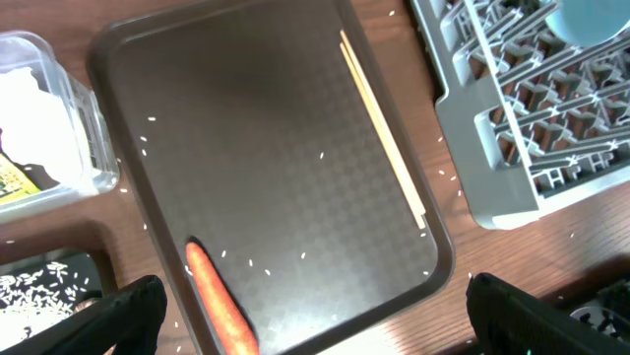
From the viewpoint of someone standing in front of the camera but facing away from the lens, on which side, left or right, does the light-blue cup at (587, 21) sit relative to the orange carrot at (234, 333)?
right
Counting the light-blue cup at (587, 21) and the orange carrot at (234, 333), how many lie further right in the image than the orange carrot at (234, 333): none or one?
one
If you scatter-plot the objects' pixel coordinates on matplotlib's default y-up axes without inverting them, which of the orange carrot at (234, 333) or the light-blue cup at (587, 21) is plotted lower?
the light-blue cup
